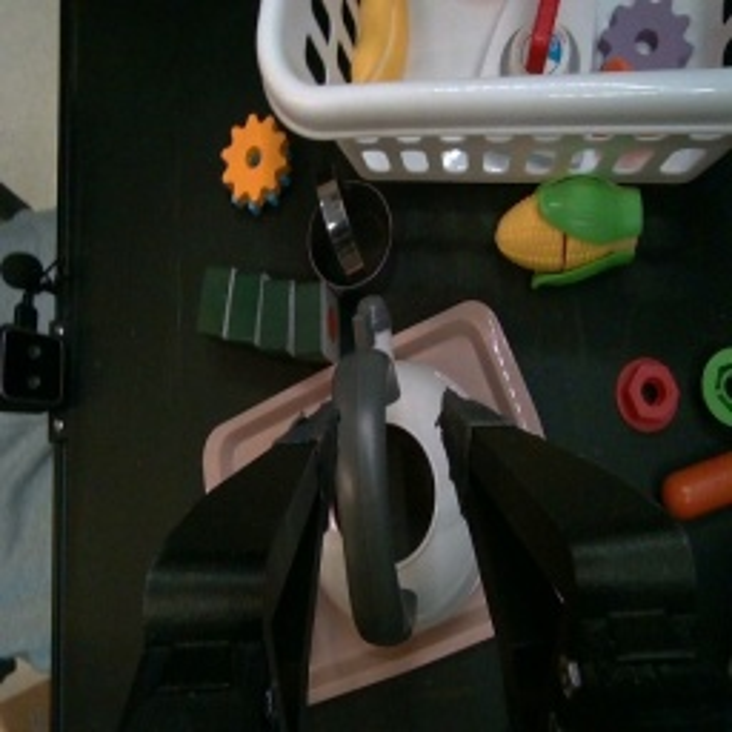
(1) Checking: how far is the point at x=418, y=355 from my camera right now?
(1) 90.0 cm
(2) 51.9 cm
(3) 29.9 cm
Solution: 3
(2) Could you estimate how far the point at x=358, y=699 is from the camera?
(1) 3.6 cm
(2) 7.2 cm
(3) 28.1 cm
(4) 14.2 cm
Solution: 3
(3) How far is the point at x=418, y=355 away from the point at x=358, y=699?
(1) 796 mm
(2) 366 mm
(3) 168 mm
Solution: 3
